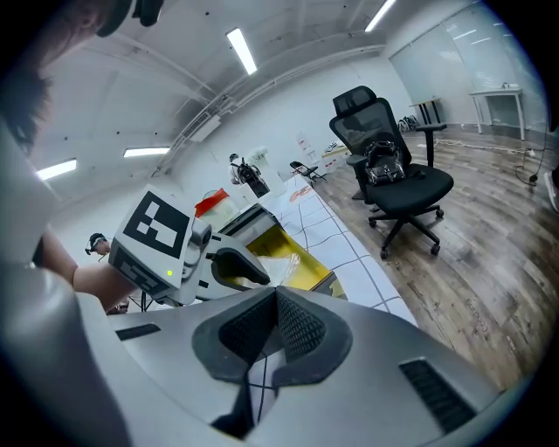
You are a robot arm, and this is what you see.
(1) Distance between the spot at pixel [314, 110] and the spot at pixel [238, 142] please
Measure in metres. Use a full sentence.
Solution: In the real scene, the spot at pixel [314, 110] and the spot at pixel [238, 142] are separated by 2.31 metres, point to point.
(2) 0.05 metres — is the spot at pixel [185, 216] closer than that to the camera?
Solution: No
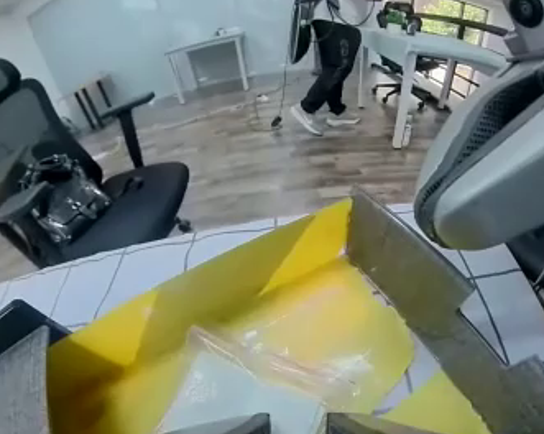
(3) Distance between the spot at pixel [457, 201] and the spot at pixel [255, 107] please
Measure in metres. Use a full sentence.
Solution: In the real scene, the spot at pixel [457, 201] and the spot at pixel [255, 107] are separated by 3.03 metres, point to point.
(4) 0.2 metres — is the spot at pixel [152, 403] closer than that to the camera?
Solution: Yes
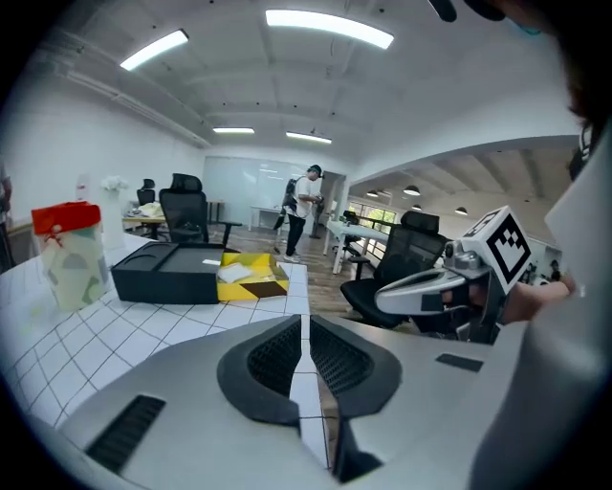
(5) Distance between the spot at pixel [266, 264] and the spot at pixel [377, 338] please
Measure in metres. Use a full sentence.
Solution: In the real scene, the spot at pixel [266, 264] and the spot at pixel [377, 338] are separated by 0.50 metres, point to point.
(6) 1.6 metres — is the spot at pixel [277, 253] closer than that to the camera?
Solution: No
